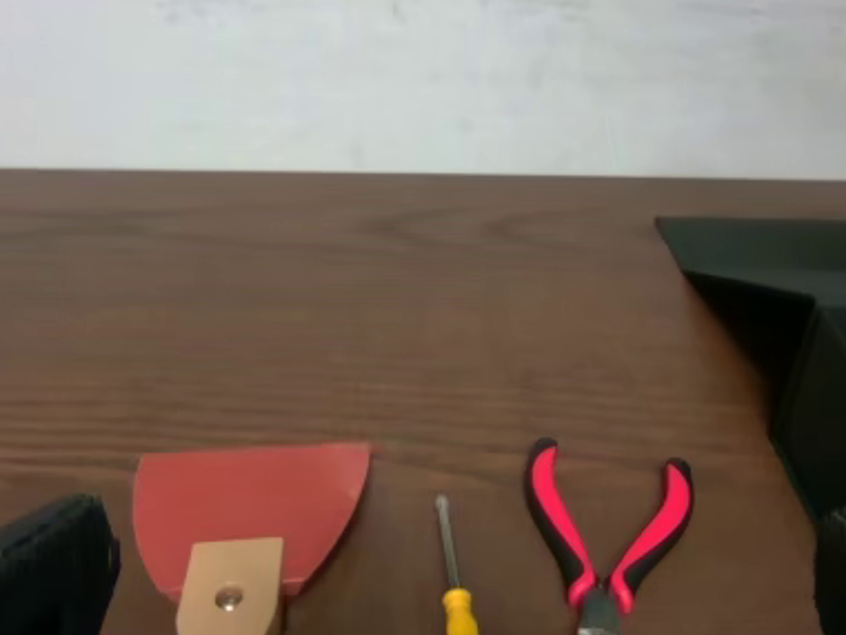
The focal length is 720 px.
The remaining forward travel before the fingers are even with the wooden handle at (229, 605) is 10.9 centimeters.
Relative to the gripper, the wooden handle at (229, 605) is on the left.
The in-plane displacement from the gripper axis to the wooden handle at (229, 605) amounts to 8.5 centimeters left and 14.3 centimeters down.
